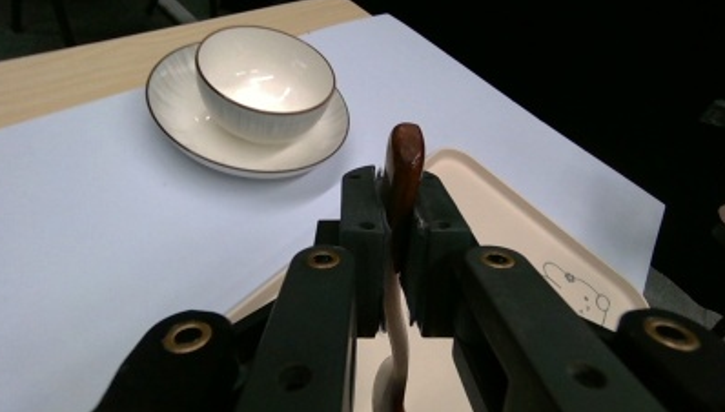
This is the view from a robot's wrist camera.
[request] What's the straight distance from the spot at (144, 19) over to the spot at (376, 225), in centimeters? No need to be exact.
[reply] 171 centimeters
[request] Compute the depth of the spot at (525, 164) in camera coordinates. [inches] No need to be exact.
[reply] 20 inches
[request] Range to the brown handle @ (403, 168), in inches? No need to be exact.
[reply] 3 inches
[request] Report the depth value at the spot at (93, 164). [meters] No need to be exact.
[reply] 0.30 meters
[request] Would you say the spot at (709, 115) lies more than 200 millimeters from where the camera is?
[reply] yes
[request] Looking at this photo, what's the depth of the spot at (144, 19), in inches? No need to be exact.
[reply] 56 inches
